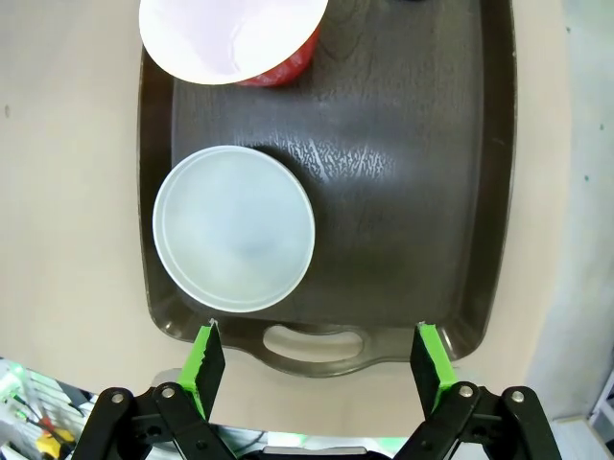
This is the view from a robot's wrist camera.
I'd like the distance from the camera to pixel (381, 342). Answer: 0.282 meters
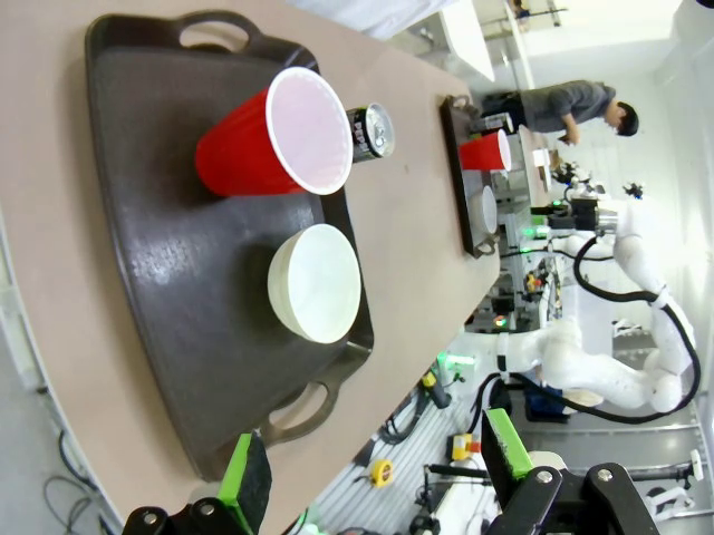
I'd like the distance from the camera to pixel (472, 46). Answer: 1.291 meters
